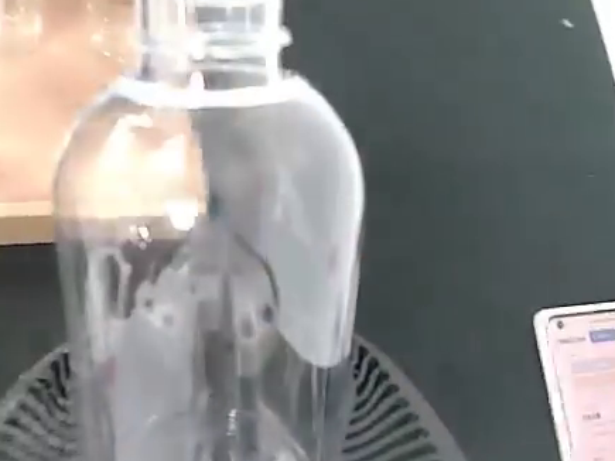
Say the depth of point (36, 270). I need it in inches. 11.7
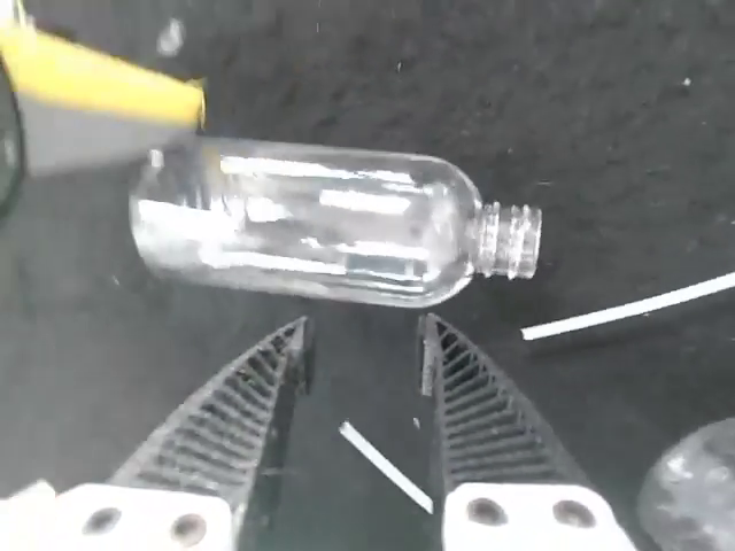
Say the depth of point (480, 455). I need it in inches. 3.5
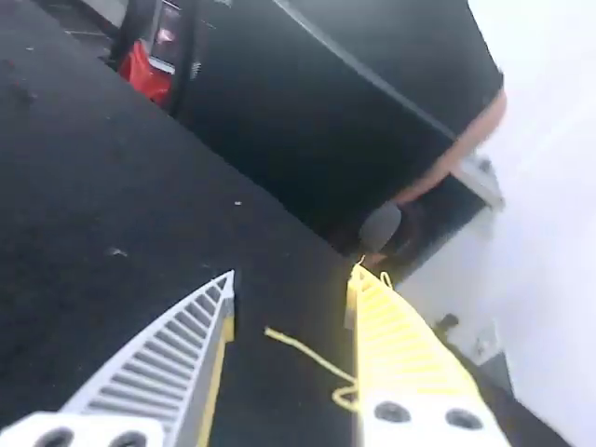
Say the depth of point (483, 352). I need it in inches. 68.1
